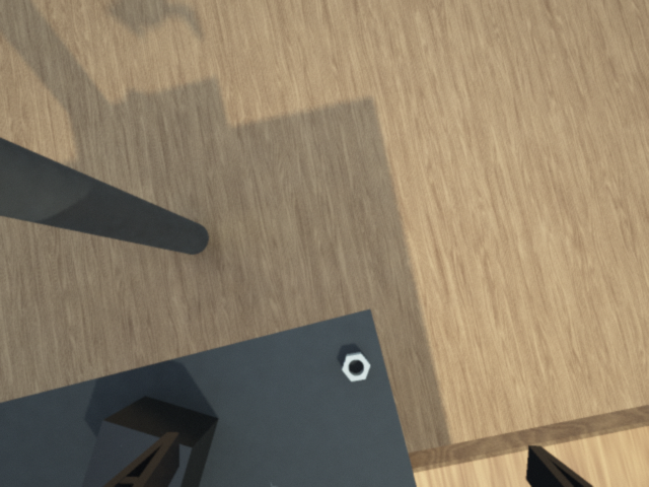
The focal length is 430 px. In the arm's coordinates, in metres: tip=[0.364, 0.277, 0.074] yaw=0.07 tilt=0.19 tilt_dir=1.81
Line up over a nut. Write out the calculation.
Nut: pixel (359, 374)
Where the gripper would land: (345, 363)
Error right in the picture ~ 0.010 m
Error up in the picture ~ -0.007 m
Picture right, in the arm's axes = (cos(yaw), sin(yaw)) = (cos(0.07), sin(0.07)) = (0.998, 0.070)
Picture up, in the arm's axes = (-sin(yaw), cos(yaw)) = (-0.070, 0.998)
Move = error right * picture right + error up * picture up = 0.010 * (0.998, 0.070) + (-0.007) * (-0.070, 0.998) = (0.010, -0.006) m
New position = tip + move = (0.364, 0.277) + (0.010, -0.006) = (0.374, 0.271) m
Distance to move = sqrt(0.010**2 + (-0.006)**2) = 0.012 m
Lined up to begin with (within 0.02 m)? 0.012 < 0.02, so yes
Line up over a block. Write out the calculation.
Block: pixel (143, 431)
Where the gripper would land: (345, 363)
Error right in the picture ~ -0.111 m
Error up in the picture ~ -0.034 m
Picture right, in the arm's axes = (cos(yaw), sin(yaw)) = (cos(0.07), sin(0.07)) = (0.998, 0.070)
Picture up, in the arm's axes = (-sin(yaw), cos(yaw)) = (-0.070, 0.998)
Move = error right * picture right + error up * picture up = -0.111 * (0.998, 0.070) + (-0.034) * (-0.070, 0.998) = (-0.108, -0.042) m
New position = tip + move = (0.364, 0.277) + (-0.108, -0.042) = (0.256, 0.235) m
Distance to move = sqrt((-0.108)**2 + (-0.042)**2) = 0.116 m
Lined up to begin with (within 0.02 m)? 0.116 >= 0.02, so no
